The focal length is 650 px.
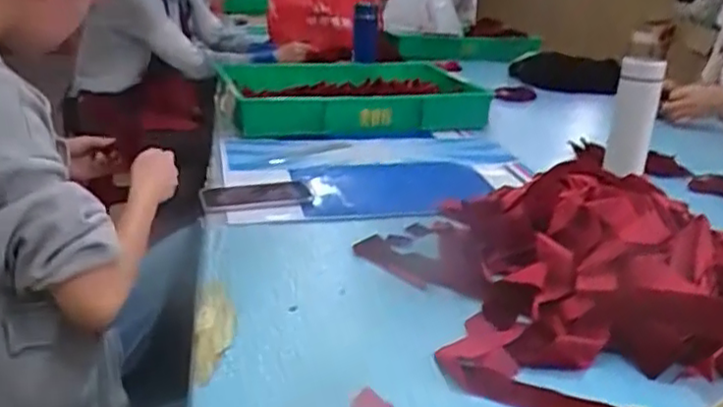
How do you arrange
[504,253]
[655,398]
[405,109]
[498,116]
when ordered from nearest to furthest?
[655,398] < [504,253] < [405,109] < [498,116]

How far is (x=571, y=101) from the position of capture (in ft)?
6.480

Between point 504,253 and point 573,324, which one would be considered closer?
point 573,324

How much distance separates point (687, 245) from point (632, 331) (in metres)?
0.128

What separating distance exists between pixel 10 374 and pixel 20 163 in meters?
0.262

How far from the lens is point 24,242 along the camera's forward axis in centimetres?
65.8

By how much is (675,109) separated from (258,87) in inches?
36.45

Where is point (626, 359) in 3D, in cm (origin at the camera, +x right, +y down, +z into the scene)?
(24.9, 14.7, 61.6)

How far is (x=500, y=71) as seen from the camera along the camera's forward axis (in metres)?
1.873

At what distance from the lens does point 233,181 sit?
3.367 ft

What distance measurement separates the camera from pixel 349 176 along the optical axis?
110.8cm

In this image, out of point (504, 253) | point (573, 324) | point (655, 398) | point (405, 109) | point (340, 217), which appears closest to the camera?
point (655, 398)

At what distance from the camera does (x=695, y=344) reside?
0.617 meters

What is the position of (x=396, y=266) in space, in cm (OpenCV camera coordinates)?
(4.3, 7.8, 80.4)

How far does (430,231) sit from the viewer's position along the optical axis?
896 millimetres

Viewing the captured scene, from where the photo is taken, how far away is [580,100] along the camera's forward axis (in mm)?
1987

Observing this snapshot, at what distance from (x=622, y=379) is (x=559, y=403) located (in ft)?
0.232

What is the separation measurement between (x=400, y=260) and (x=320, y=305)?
0.152 m

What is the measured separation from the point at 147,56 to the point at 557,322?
1.270 metres

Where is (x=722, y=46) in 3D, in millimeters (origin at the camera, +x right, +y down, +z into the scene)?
(894, -388, 1618)

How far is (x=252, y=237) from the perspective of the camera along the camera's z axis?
2.822 feet

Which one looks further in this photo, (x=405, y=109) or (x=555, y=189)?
(x=405, y=109)

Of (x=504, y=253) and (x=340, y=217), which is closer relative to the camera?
(x=504, y=253)
